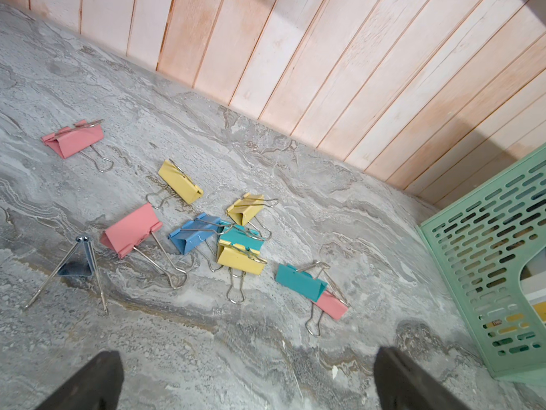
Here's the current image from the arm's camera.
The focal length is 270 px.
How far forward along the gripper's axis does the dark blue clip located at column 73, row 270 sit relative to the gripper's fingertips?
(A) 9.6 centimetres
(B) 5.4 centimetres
(A) 9.6 centimetres
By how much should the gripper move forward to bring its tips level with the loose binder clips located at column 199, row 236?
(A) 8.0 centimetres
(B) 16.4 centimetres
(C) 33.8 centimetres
(B) 16.4 centimetres
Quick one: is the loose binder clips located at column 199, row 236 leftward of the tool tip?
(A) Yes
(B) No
(A) Yes
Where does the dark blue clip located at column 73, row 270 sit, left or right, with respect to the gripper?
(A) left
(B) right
(A) left
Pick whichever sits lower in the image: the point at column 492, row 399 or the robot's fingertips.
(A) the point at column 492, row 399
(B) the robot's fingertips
(A) the point at column 492, row 399
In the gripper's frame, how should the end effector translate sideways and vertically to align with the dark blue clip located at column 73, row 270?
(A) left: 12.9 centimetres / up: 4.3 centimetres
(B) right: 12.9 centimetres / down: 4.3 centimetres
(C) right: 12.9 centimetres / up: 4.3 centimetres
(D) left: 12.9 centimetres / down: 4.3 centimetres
(D) left: 12.9 centimetres / down: 4.3 centimetres
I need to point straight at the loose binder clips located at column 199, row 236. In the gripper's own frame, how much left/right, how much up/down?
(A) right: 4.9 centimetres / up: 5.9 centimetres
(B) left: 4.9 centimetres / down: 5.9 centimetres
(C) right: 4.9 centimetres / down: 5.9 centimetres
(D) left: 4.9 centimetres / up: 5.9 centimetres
(B) left: 4.9 centimetres / down: 5.9 centimetres
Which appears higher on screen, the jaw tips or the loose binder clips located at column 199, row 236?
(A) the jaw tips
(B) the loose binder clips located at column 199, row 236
(B) the loose binder clips located at column 199, row 236
